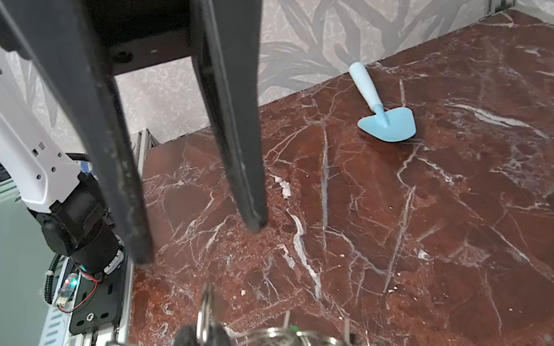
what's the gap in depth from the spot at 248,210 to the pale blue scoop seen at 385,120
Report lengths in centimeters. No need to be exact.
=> Approx. 48cm
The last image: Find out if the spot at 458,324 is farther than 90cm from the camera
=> No
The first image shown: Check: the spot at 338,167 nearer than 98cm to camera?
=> Yes
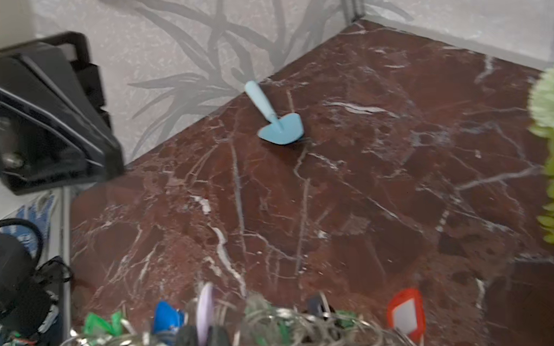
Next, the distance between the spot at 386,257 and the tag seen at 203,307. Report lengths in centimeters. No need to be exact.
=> Approx. 36cm
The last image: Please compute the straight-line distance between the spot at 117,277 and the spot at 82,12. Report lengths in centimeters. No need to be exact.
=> Approx. 44cm
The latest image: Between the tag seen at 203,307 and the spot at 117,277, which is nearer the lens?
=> The tag seen at 203,307
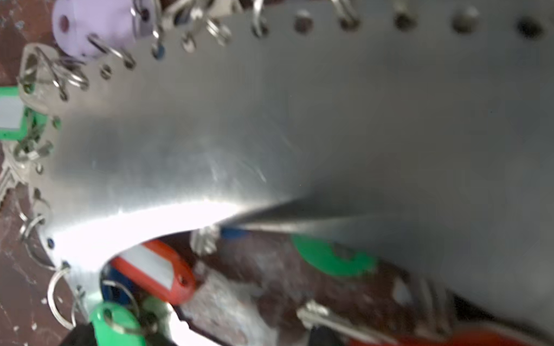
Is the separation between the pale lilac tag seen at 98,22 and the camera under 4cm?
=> No
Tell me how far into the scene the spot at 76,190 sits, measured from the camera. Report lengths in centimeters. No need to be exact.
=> Approx. 11cm
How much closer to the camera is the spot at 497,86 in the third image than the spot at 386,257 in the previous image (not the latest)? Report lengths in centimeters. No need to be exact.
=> 36cm
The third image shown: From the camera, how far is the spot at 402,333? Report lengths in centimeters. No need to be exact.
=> Approx. 10cm
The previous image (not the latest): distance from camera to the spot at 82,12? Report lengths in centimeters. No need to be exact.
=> Approx. 59cm
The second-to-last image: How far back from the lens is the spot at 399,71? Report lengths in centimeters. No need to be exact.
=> Approx. 65cm
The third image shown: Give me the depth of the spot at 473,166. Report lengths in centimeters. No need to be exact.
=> Approx. 8cm
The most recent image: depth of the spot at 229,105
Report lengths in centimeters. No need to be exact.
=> Approx. 9cm
